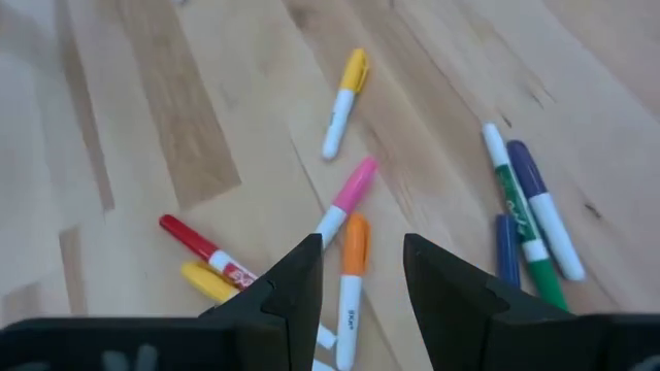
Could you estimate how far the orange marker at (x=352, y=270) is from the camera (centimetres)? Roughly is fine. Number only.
20

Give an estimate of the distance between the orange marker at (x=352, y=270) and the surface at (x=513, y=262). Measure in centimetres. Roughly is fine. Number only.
9

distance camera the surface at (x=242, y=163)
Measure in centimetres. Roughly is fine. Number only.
24

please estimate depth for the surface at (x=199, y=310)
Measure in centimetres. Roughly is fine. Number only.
21

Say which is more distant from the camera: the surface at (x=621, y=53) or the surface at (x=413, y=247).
surface at (x=621, y=53)

